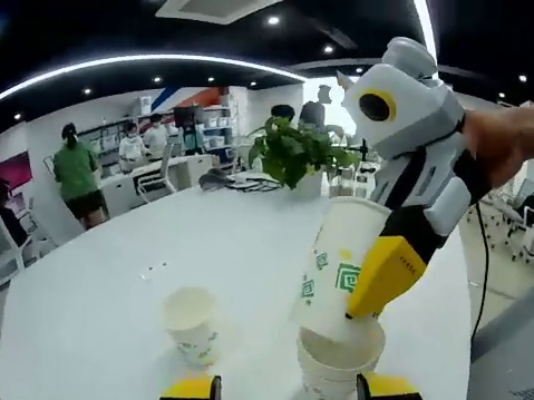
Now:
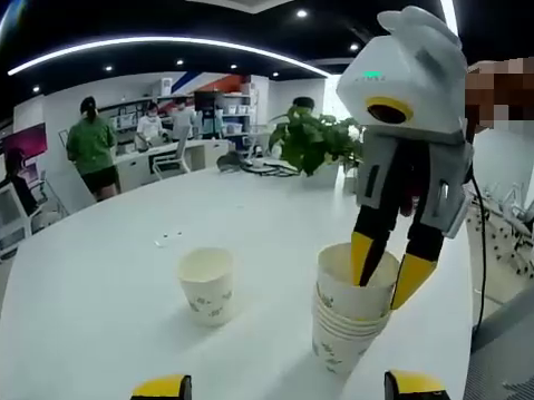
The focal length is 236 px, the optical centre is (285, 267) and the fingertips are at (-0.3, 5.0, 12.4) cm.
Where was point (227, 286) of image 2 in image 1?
[212, 329]
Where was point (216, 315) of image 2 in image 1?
[205, 356]
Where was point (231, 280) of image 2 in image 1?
[215, 321]
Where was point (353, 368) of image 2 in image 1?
out of view
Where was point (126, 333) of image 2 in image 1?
[119, 377]
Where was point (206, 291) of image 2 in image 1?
[191, 336]
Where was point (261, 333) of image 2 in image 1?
[251, 372]
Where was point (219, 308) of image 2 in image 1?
[206, 349]
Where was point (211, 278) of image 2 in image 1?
[194, 325]
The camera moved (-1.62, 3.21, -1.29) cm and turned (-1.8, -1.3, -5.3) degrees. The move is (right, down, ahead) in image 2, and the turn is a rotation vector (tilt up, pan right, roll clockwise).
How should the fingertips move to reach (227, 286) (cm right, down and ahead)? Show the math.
In image 1: (212, 329)
Lens distortion: too large to triangulate
Depth ≈ 26.9 cm
Right of the camera ≈ -6.7 cm
Down from the camera ≈ 2.3 cm
Offset = (right, down, depth) - fingertips = (-6.7, 2.3, 26.9) - (-0.3, 5.0, 12.4) = (-6.4, -2.7, 14.5) cm
Is that point where the fingertips would close? no
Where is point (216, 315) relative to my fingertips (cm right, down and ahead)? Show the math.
In image 1: (205, 356)
Lens distortion: too large to triangulate
Depth ≈ 28.0 cm
Right of the camera ≈ -8.6 cm
Down from the camera ≈ 6.0 cm
Offset = (right, down, depth) - fingertips = (-8.6, 6.0, 28.0) - (-0.3, 5.0, 12.4) = (-8.3, 1.0, 15.6) cm
Is that point where the fingertips would close? no
